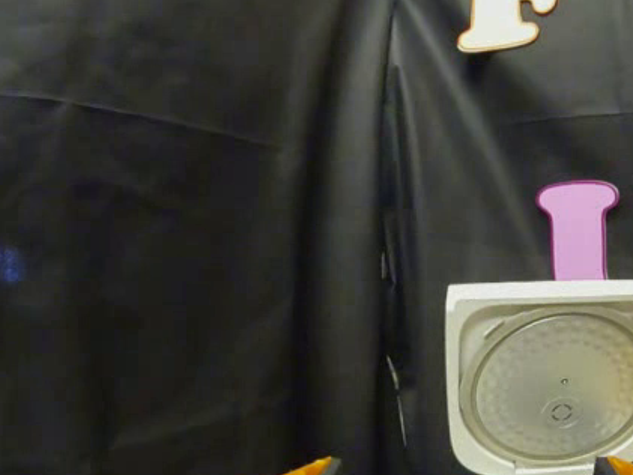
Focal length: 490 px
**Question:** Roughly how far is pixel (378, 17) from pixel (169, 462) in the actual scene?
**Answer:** approximately 0.971 meters

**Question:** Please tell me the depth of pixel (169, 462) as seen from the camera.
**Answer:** approximately 0.487 meters

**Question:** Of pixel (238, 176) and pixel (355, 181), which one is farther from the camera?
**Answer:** pixel (355, 181)

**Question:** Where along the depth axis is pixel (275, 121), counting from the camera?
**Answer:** approximately 0.681 meters

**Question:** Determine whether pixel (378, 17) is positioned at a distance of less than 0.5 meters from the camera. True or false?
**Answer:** false

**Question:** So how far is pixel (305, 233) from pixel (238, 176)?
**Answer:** approximately 0.180 meters

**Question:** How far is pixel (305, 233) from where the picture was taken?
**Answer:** approximately 0.755 meters

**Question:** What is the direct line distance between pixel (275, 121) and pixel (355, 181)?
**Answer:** approximately 0.205 meters

